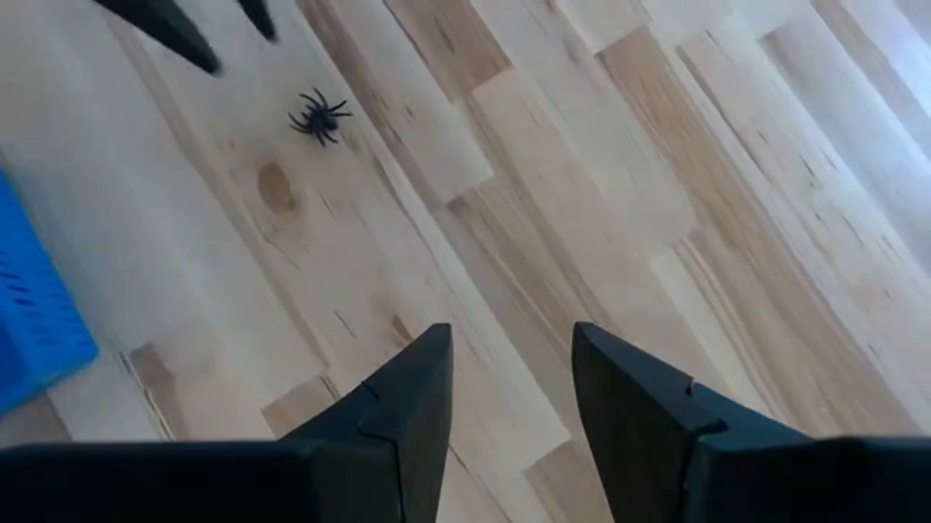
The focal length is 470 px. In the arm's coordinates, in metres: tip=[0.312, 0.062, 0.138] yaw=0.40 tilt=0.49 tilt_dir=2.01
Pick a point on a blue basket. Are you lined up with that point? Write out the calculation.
Blue basket: at (35, 314)
Going straight down, the gripper lands at: (499, 331)
Gap right in the image ~ -0.213 m
Gap up in the image ~ 0.009 m
Image right, in the arm's axes = (cos(yaw), sin(yaw)) = (cos(0.40), sin(0.40)) = (0.921, 0.389)
Image up, in the arm's axes = (-sin(yaw), cos(yaw)) = (-0.389, 0.921)
Move = gap right * image right + gap up * image up = -0.213 * (0.921, 0.389) + 0.009 * (-0.389, 0.921) = (-0.200, -0.075) m
Goal = tip + move = (0.312, 0.062) + (-0.200, -0.075) = (0.112, -0.013) m
Length of the move = sqrt((-0.200)**2 + (-0.075)**2) = 0.214 m
Lined up (within 0.02 m)? 0.214 >= 0.02, so no
